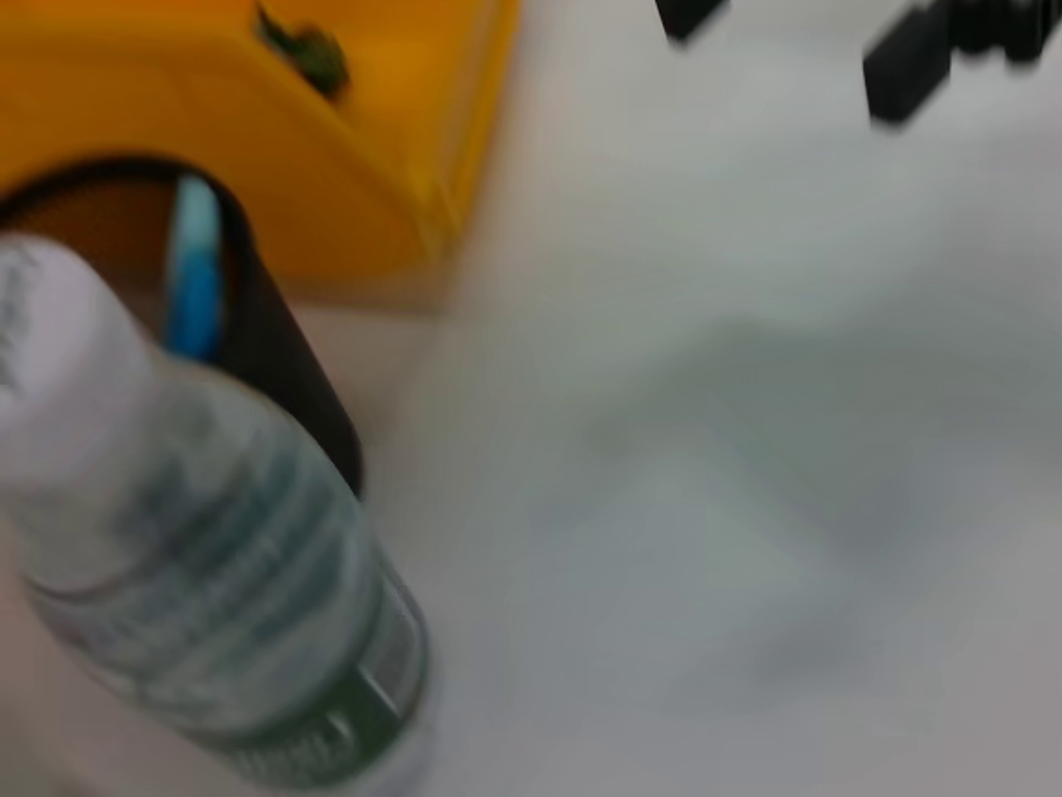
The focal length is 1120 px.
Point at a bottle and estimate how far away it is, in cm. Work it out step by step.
Pixel: (205, 558)
Edges: (79, 659), (272, 401)
Size in the image = sqrt((272 - 79)**2 + (659 - 401)**2) = 322 px
Actual size ~ 5.5 cm
Depth = focal length * actual size / size in the image = 1120 * 5.5 / 322 = 19.1 cm
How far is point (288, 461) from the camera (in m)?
0.20
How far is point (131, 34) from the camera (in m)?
0.28
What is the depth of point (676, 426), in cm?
32.7
